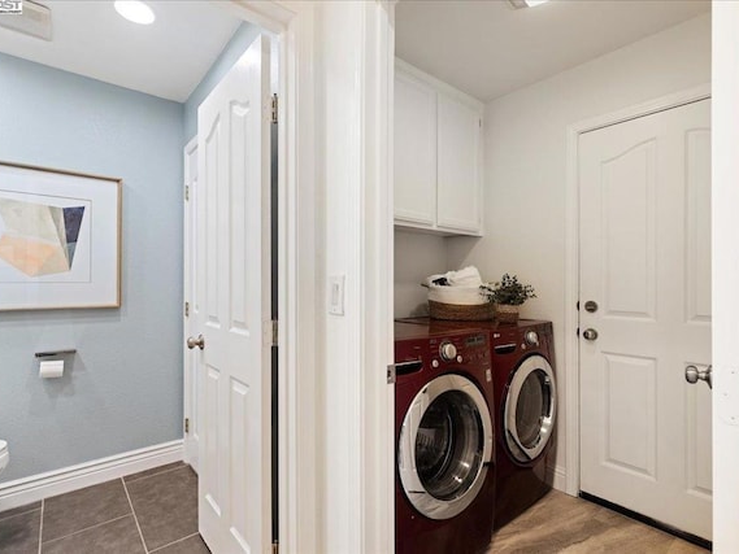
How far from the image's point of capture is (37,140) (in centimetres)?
209

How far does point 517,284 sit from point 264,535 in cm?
180

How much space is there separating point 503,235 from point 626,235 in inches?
26.9

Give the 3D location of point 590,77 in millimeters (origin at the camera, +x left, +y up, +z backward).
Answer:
(-1239, 1126, -2170)

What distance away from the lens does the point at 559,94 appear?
2293mm

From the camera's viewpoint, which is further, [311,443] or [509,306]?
[509,306]

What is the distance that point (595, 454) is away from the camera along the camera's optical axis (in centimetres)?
214

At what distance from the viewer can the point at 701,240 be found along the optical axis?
5.97ft

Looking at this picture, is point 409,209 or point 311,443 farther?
point 409,209

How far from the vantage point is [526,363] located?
6.48 feet

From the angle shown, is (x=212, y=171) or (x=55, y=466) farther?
(x=55, y=466)

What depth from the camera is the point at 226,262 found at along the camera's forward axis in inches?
59.6

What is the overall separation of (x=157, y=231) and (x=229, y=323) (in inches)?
57.0

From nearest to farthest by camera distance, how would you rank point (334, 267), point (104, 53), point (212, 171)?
point (334, 267) < point (212, 171) < point (104, 53)

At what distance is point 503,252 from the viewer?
254 cm

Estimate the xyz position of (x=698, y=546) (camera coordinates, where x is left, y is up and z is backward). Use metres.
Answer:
(-1.50, -1.24, -1.78)

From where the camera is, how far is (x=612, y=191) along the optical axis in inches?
82.6

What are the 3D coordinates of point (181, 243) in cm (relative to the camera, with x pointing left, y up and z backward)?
(134, 24, -262)

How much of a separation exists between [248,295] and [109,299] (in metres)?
1.54

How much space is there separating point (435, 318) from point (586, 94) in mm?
1537

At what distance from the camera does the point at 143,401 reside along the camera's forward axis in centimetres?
243

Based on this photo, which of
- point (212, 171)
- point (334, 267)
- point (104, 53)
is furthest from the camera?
point (104, 53)

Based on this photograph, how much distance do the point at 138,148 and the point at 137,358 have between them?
1388mm
